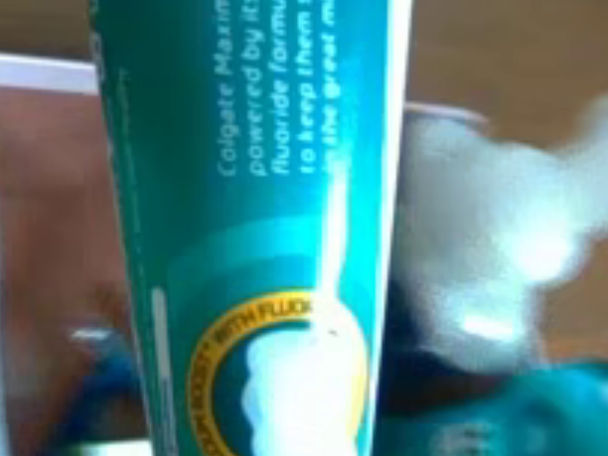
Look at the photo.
the spot at 40,123 camera range (m):
0.270
the spot at 418,338 depth (from camera) (m):
0.294
farthest of the spot at 439,418 and the spot at 165,391:
spot at 439,418
viewer distance to the spot at 421,70 (m):
0.478
direct distance the spot at 165,391–the spot at 40,123 (m):
0.215
distance camera to the spot at 1,284 (m):
0.312
